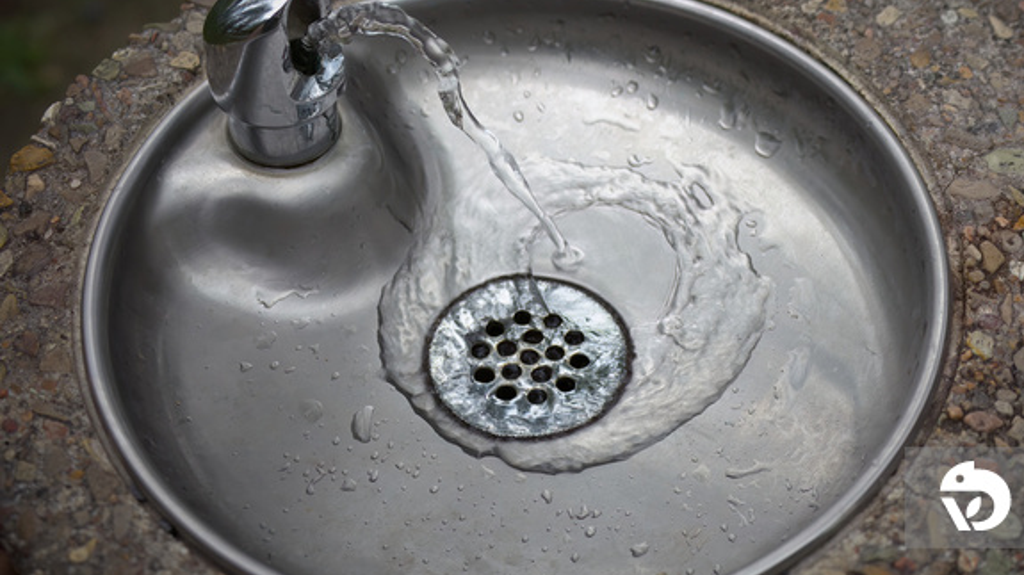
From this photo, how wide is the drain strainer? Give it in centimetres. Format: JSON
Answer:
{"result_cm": 7.0}
